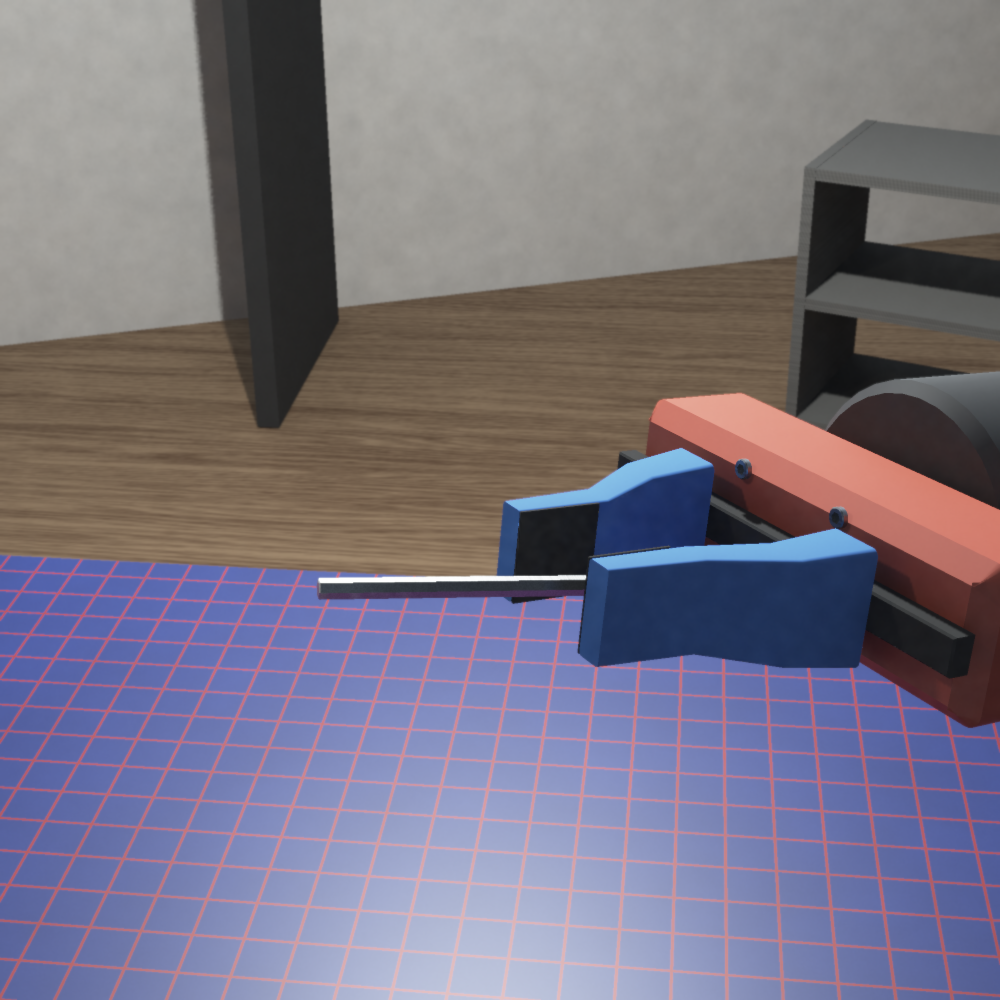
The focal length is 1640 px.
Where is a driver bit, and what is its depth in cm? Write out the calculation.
Location: (449, 587)
Edge pixels: (317, 589), (584, 585)
Span in the image = √((584 - 317)² + (589 - 585)²) = 267 px
Actual span ≈ 5.6 cm
Distance = focal length · actual span / span in the image = 1640 · 5.6 / 267 = 34.4 cm
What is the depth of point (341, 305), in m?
3.255
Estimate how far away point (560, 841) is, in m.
0.674
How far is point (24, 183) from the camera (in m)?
2.972
